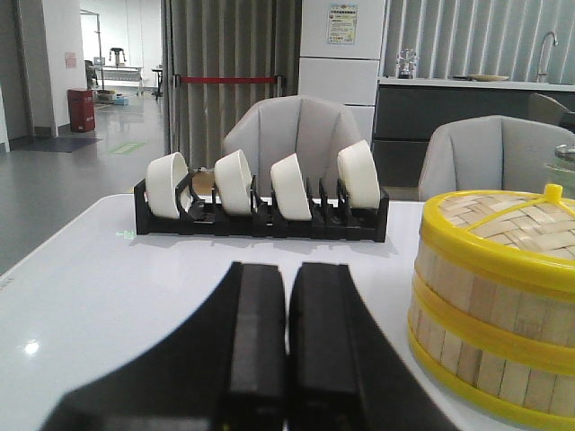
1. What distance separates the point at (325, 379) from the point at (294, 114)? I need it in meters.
1.502 meters
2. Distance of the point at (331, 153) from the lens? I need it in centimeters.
148.4 centimeters
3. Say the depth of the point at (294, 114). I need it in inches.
60.9 inches
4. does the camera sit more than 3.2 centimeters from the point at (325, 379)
Yes
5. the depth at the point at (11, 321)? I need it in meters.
0.464 meters
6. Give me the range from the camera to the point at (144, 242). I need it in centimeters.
67.4 centimeters
